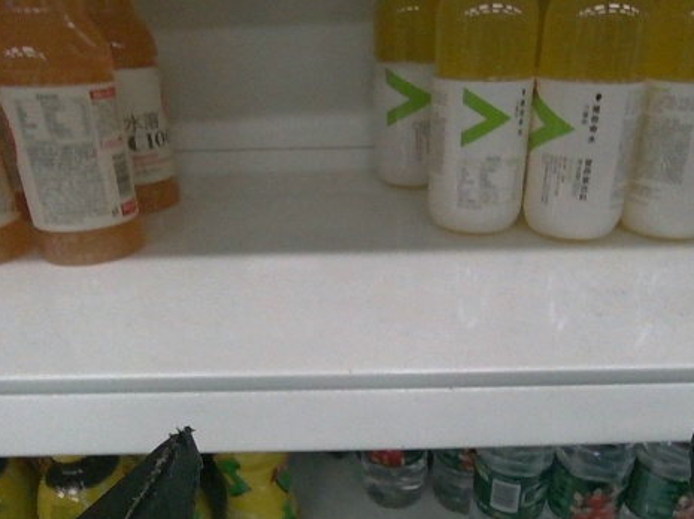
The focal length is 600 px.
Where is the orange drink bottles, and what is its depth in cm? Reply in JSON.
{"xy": [61, 115], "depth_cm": 33.4}
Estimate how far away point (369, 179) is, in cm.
53.8
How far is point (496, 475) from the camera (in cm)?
48.2
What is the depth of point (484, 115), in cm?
36.9
